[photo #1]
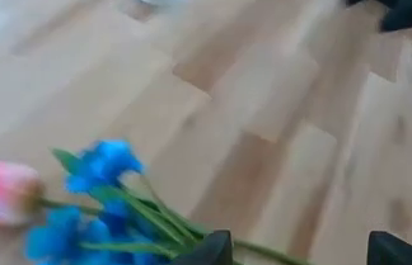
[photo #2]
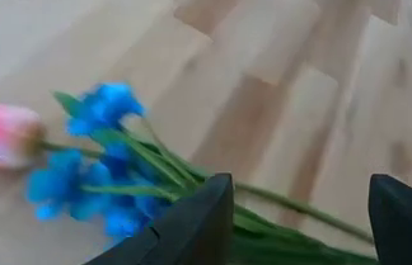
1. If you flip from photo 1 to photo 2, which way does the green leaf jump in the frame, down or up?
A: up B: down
A
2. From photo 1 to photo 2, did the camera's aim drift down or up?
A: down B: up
A
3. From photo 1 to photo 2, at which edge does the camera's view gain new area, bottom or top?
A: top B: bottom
B
